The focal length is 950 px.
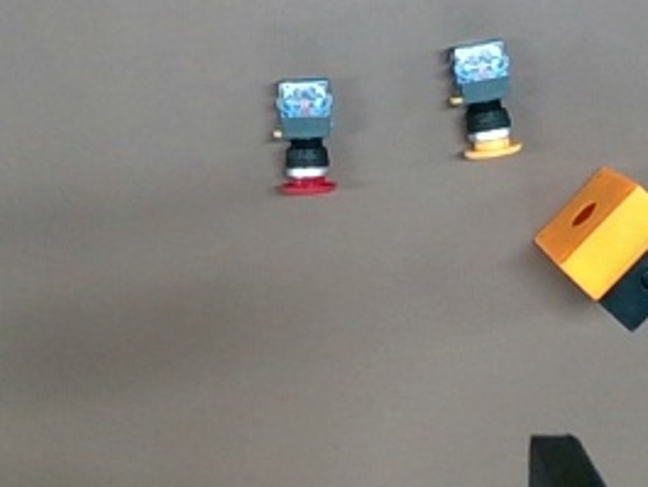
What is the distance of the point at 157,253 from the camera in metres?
0.675

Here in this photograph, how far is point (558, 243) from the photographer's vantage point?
632 mm

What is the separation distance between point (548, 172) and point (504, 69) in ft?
0.287

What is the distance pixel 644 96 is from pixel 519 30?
0.099 m

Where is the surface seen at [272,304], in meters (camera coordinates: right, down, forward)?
(-0.037, 0.042, 0.685)

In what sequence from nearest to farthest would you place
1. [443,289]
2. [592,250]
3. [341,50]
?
[592,250], [341,50], [443,289]

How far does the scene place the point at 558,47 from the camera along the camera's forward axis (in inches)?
25.26

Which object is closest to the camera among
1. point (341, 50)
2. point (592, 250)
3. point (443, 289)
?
point (592, 250)

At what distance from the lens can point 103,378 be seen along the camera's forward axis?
697 mm

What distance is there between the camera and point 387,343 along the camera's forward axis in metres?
0.693

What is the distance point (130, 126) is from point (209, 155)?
0.058m

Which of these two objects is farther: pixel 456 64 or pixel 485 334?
pixel 485 334

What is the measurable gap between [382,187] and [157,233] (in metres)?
0.161

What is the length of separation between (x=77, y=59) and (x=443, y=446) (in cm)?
38.1

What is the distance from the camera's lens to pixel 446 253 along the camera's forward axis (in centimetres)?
67.7

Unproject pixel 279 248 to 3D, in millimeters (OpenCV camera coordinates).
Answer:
(-31, 2, 675)

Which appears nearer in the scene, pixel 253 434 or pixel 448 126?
pixel 448 126

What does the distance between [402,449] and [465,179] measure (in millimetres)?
202

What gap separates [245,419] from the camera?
2.316 ft

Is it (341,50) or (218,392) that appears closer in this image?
(341,50)

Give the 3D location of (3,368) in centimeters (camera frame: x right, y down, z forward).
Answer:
(-23.0, 8.8, 69.4)

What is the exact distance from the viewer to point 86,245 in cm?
67.3

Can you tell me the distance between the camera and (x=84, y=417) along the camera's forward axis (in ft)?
2.309
